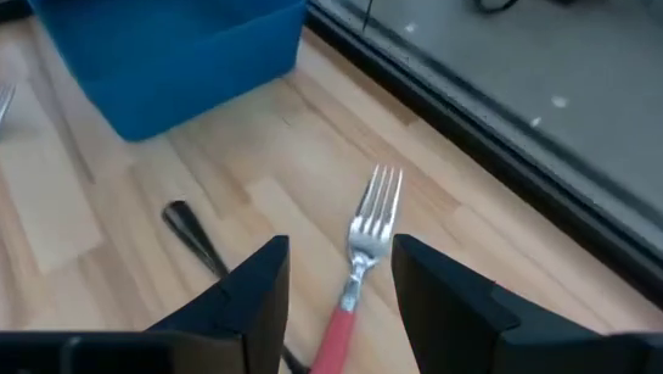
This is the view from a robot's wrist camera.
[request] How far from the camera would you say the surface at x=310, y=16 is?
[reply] 0.391 m, roughly.
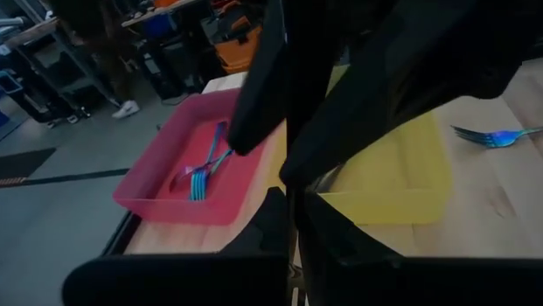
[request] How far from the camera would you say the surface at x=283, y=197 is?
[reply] 0.096 m, roughly.
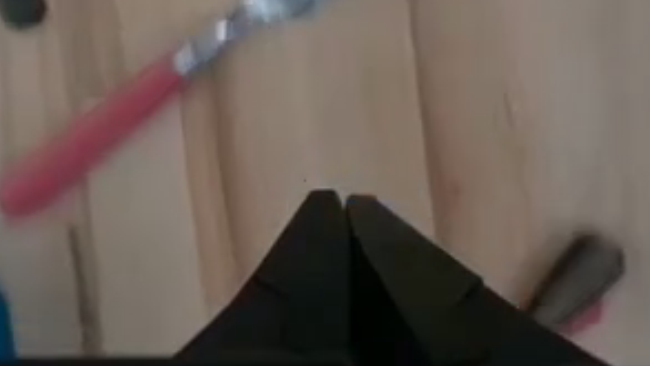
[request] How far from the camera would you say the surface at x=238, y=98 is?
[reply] 0.277 m, roughly.
